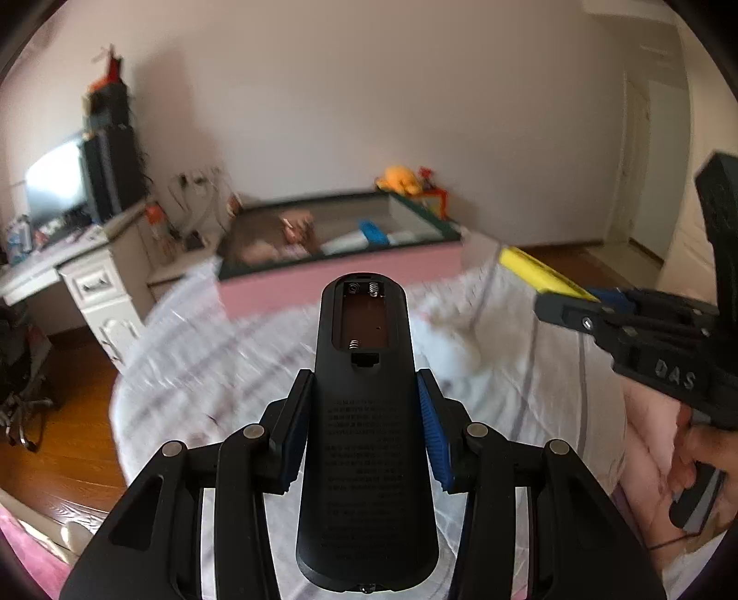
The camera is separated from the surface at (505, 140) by 139cm.
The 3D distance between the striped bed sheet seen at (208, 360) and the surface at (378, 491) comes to 22cm.
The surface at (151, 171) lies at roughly 96cm from the camera.
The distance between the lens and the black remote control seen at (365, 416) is 9cm.
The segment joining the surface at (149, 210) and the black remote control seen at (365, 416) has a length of 119cm.
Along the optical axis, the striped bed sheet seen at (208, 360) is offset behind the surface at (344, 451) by 15cm.
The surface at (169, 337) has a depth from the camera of 25cm.
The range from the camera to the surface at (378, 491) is 7cm.
